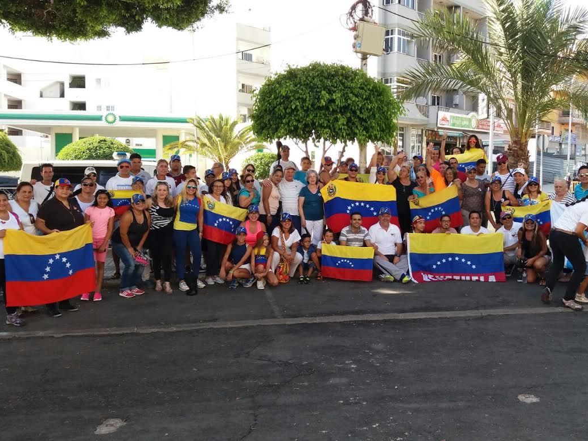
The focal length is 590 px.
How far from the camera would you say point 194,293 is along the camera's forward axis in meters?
9.00

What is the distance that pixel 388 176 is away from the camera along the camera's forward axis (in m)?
11.5

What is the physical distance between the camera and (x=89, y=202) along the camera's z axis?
9.09 metres

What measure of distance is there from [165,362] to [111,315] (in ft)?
7.51

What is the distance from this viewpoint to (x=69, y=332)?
7.20 metres

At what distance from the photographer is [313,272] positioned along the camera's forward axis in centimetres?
1012

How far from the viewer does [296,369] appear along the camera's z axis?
564 centimetres

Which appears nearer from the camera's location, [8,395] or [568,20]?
[8,395]

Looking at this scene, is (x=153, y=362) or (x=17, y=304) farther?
(x=17, y=304)

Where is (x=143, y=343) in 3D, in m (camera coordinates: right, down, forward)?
(-1.68, 1.37, 6.65)

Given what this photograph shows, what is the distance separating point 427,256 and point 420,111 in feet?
93.0

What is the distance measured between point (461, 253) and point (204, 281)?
433 centimetres

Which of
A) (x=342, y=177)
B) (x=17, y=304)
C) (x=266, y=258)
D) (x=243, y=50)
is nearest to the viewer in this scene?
(x=17, y=304)

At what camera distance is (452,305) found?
26.8 ft

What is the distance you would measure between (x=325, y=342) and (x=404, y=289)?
3023 mm

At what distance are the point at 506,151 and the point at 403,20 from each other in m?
23.1

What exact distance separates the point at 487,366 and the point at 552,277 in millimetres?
3161

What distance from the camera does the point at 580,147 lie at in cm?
6731

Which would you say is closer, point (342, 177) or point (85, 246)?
point (85, 246)

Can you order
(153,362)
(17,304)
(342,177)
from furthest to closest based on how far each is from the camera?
1. (342,177)
2. (17,304)
3. (153,362)

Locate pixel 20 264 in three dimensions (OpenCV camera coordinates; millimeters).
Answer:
(-3433, 551, 7583)

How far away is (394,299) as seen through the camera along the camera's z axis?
8.54 metres

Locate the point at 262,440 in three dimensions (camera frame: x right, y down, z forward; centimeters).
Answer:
(-22, 156, 418)
